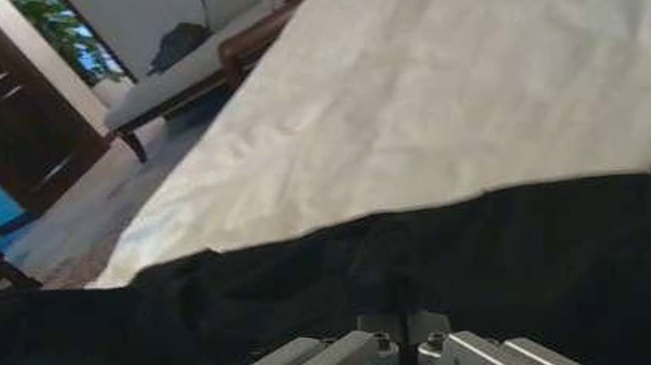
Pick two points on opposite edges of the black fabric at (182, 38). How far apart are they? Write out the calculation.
Physical span ≈ 42.3 cm
Opposite edges: (151, 63), (201, 25)
Span in the image = √((201 - 151)² + (63 - 25)²) = 63 px
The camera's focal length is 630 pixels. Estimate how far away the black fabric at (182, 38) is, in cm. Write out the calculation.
Depth = focal length × physical span / span in the image = 630 × 42.3 / 63 = 423.0 cm
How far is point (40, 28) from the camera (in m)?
5.192
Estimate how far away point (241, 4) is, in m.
3.972
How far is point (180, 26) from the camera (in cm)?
413.0
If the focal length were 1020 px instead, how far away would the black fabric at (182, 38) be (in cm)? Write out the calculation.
Depth = focal length × physical span / span in the image = 1020 × 42.3 / 63 = 684.9 cm
